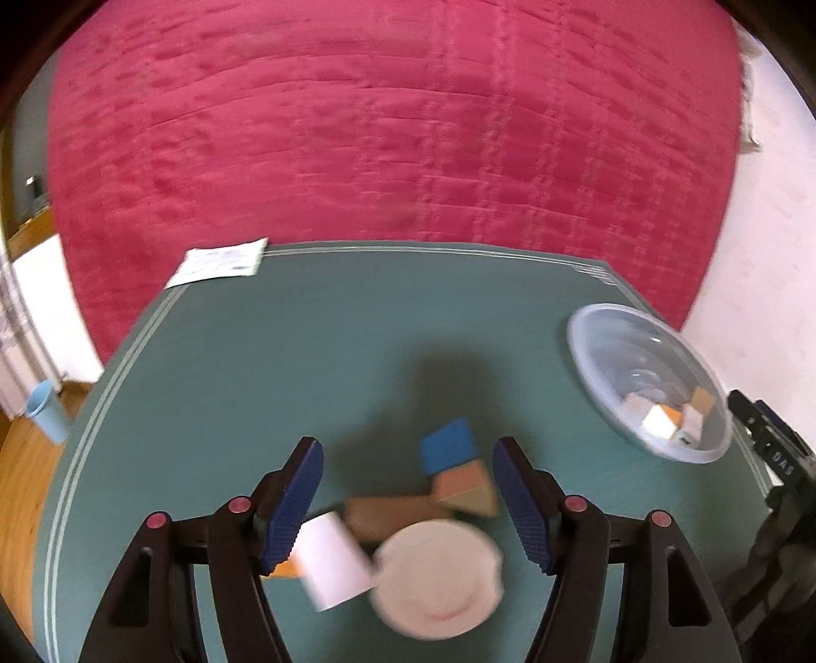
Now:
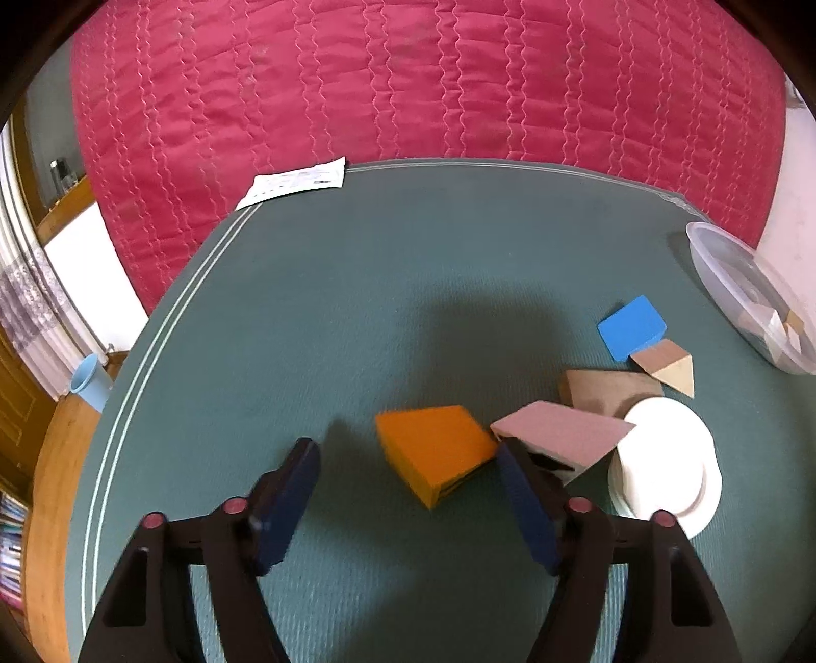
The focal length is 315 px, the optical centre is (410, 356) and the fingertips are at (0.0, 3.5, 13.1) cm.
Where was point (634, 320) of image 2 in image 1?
[449, 441]
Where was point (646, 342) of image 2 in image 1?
[453, 464]
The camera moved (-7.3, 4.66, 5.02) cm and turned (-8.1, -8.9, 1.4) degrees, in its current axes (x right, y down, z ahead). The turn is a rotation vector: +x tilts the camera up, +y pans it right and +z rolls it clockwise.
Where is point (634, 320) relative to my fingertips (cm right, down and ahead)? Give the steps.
In image 1: (449, 441)
Lens distortion: too large to triangulate
Depth ≈ 14.8 cm
Right of the camera ≈ 13.0 cm
Down from the camera ≈ -2.1 cm
From the fingertips = (right, down, depth) − fingertips = (13.0, -2.1, 14.8) − (0.0, 3.5, 13.1) = (13.0, -5.6, 1.7) cm
Between the fingers? no
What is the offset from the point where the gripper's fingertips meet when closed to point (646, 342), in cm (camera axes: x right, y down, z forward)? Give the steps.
In image 1: (453, 464)
Lens distortion: too large to triangulate
Depth ≈ 13.8 cm
Right of the camera ≈ 13.0 cm
Down from the camera ≈ -0.8 cm
From the fingertips = (right, down, depth) − fingertips = (13.0, -0.8, 13.8) − (0.0, 3.5, 13.1) = (13.0, -4.3, 0.7) cm
Between the fingers? no
